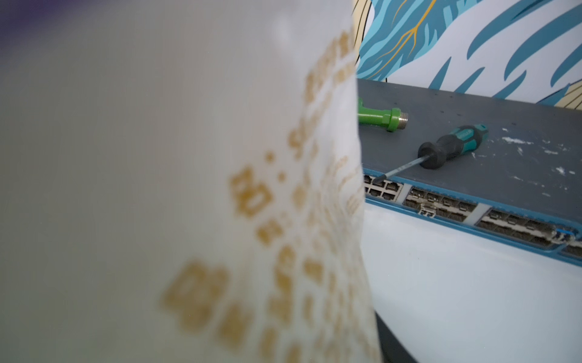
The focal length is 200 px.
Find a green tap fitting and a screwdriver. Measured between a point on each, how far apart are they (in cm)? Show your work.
Green tap fitting: at (391, 119), depth ≈ 26.1 cm
Screwdriver: at (465, 138), depth ≈ 21.7 cm
Offset in the image plane ≈ 6.5 cm
Depth offset = 26.1 − 21.7 = 4.4 cm
Straight-line distance = √(offset in the image plane² + depth offset²) = √(6.5² + 4.4²) = 7.8 cm
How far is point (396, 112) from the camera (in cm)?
26.0
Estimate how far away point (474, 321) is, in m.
0.16
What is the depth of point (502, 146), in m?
0.26
